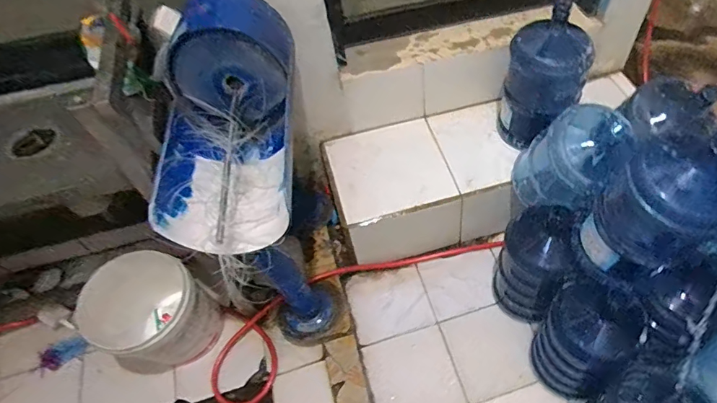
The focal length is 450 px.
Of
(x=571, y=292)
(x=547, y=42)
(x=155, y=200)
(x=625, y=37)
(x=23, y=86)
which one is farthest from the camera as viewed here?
(x=625, y=37)

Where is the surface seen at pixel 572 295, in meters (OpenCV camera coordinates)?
(0.619, 0.269, 1.200)

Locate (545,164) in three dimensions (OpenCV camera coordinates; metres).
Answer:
(0.585, -0.115, 1.341)

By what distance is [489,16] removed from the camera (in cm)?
173.4

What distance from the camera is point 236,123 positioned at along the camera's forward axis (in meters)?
1.244

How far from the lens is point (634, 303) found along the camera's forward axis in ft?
3.528

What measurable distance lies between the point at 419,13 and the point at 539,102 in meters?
0.565

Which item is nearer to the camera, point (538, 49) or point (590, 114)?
point (590, 114)

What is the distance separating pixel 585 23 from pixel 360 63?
86.8 cm

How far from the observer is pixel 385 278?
65.57 inches

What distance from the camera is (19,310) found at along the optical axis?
1770mm

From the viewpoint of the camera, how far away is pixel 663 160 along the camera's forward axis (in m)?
0.932

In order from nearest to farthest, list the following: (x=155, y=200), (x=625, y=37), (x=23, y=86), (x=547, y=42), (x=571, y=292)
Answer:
(x=155, y=200), (x=571, y=292), (x=547, y=42), (x=23, y=86), (x=625, y=37)

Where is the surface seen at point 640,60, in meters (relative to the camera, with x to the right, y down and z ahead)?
(1.389, -0.695, 2.094)

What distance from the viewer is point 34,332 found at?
1747mm

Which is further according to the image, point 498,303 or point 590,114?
point 498,303

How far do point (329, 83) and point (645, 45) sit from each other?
1588 mm

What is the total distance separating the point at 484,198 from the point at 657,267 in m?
0.654

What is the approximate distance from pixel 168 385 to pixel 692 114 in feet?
5.924

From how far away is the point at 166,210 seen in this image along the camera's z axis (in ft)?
3.550

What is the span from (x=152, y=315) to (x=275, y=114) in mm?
910

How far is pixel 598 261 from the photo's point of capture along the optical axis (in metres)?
1.110
